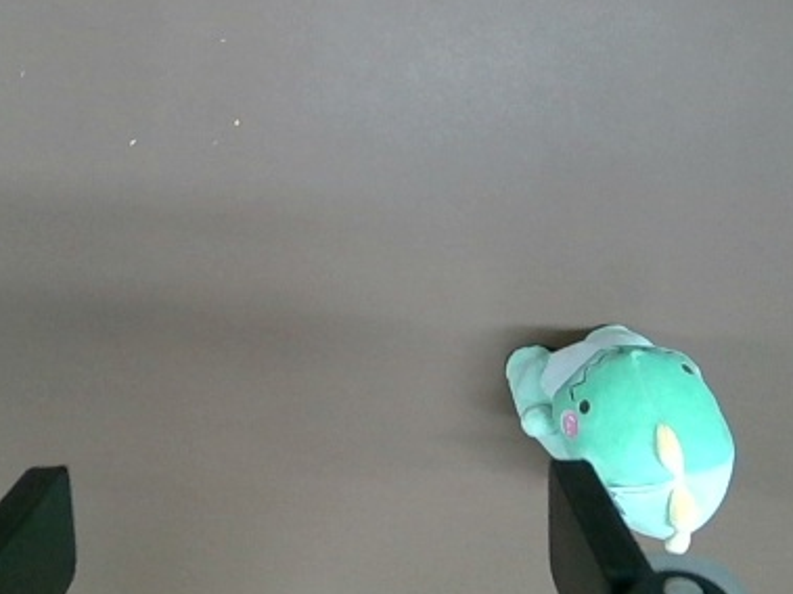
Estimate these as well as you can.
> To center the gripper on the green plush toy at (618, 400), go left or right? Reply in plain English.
With respect to the fingers, the green plush toy at (618, 400) is located on the right.
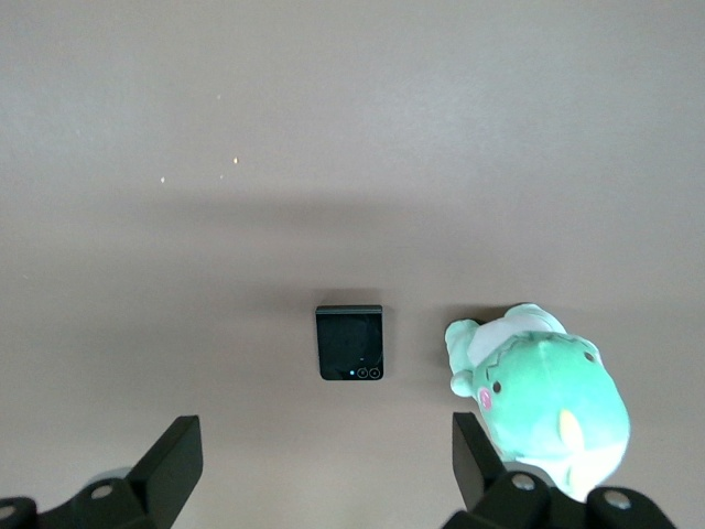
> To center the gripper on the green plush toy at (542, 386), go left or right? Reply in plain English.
With respect to the fingers, the green plush toy at (542, 386) is located on the right.
